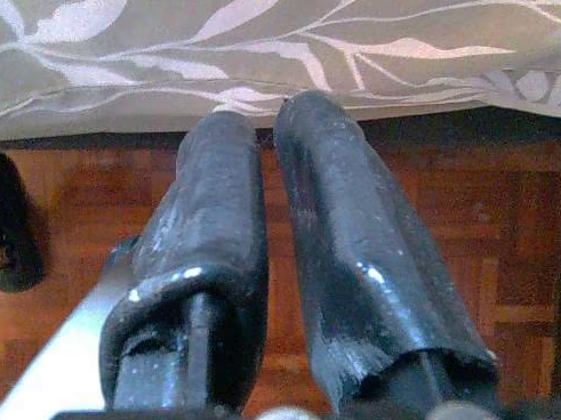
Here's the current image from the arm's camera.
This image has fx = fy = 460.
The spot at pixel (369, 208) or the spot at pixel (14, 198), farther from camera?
The spot at pixel (14, 198)
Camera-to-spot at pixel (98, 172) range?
640 mm
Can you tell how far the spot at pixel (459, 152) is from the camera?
683 mm
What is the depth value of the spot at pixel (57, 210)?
646 mm
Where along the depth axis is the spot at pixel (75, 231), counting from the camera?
653 mm
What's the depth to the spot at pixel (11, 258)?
614 mm
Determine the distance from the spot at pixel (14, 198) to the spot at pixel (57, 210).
59 mm
